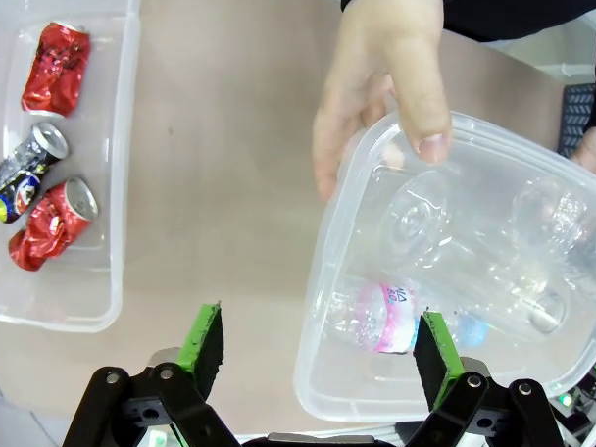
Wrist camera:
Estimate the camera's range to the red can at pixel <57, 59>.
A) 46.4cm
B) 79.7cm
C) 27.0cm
C
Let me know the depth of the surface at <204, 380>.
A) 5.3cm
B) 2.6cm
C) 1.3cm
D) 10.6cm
D
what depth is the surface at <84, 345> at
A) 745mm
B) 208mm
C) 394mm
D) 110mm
C
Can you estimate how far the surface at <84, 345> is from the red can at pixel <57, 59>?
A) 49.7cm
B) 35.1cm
B
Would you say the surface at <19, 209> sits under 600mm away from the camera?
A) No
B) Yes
B
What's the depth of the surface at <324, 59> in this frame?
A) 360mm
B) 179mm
A
